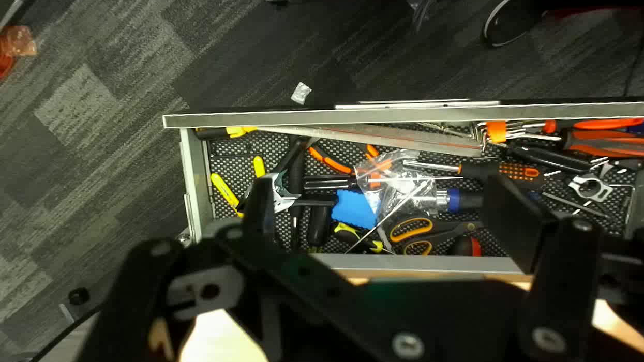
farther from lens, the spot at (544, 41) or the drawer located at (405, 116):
spot at (544, 41)
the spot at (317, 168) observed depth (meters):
0.58
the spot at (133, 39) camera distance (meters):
1.34
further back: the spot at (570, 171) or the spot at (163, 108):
spot at (163, 108)
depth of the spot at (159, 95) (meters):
1.38
